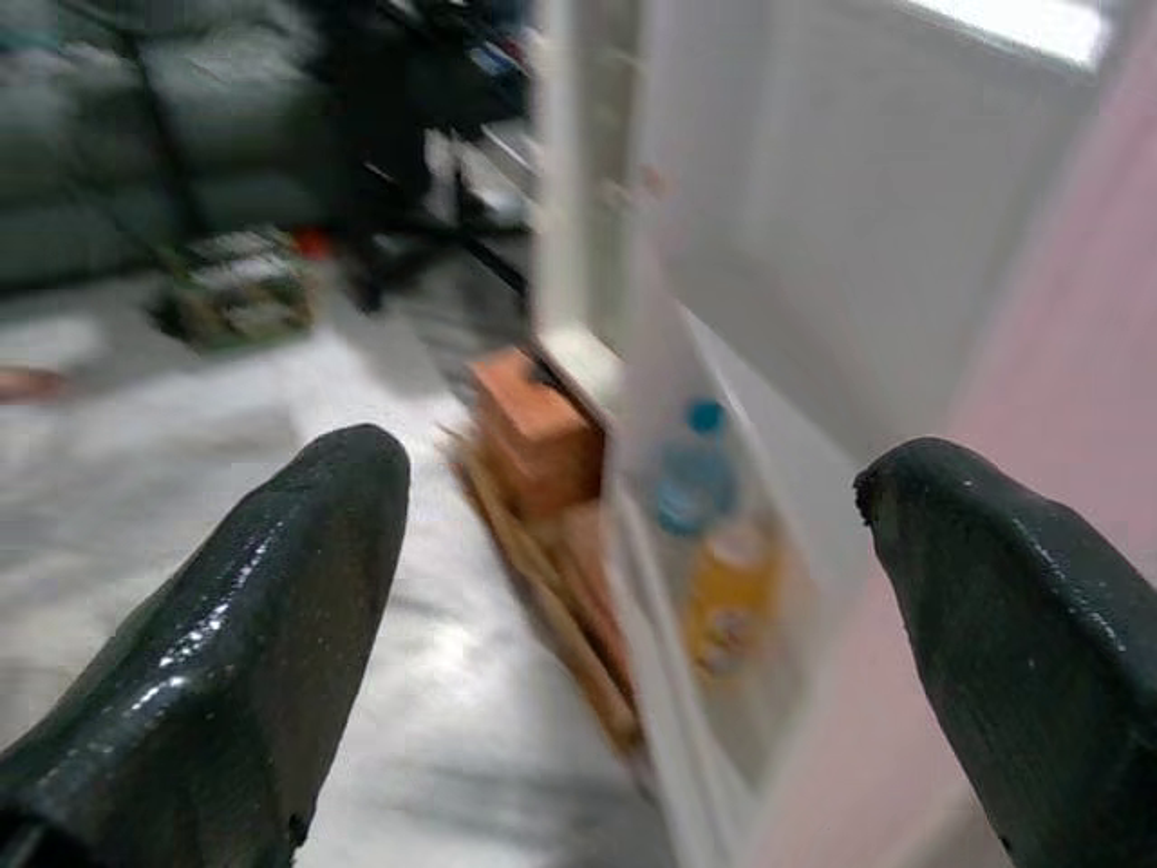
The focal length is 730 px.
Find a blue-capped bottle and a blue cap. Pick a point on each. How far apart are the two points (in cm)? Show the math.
Blue-capped bottle: at (696, 474), depth ~ 56.1 cm
Blue cap: at (705, 424), depth ~ 53.9 cm
Offset in the image plane ~ 3.9 cm
Depth offset = 56.1 - 53.9 = 2.2 cm
Total distance = sqrt(offset in the image plane**2 + depth offset**2) = sqrt(3.9**2 + 2.2**2) = 4.5 cm
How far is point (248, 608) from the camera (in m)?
0.06
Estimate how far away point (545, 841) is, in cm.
77.5
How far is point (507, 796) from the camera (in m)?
0.80
